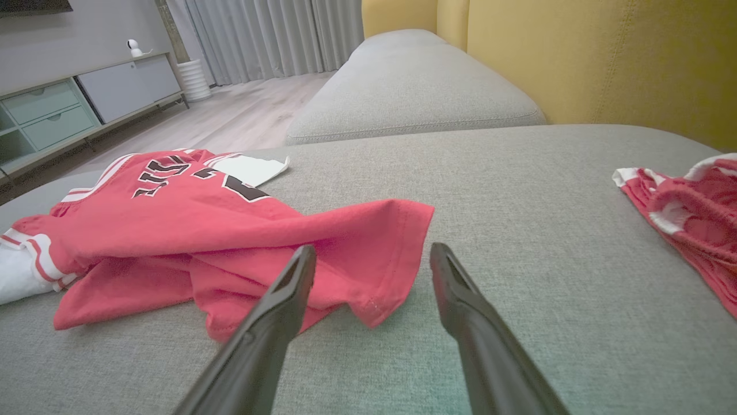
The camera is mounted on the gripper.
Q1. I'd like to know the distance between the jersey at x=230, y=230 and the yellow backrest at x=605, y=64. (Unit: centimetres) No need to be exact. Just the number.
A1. 60

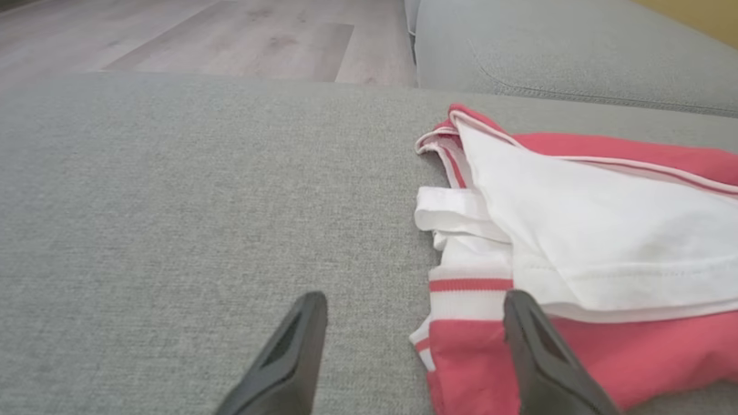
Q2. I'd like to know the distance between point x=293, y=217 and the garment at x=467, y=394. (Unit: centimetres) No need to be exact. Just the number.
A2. 12

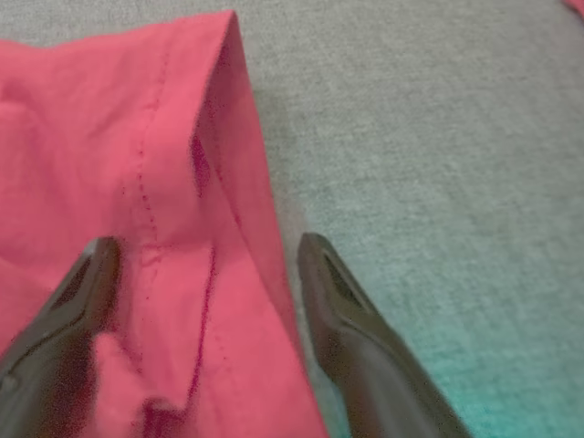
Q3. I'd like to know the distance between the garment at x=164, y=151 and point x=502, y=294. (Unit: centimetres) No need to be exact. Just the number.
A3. 8

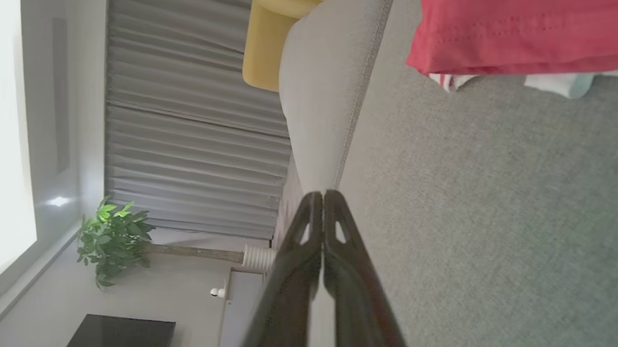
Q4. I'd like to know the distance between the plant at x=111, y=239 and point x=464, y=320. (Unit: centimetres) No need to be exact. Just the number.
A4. 351

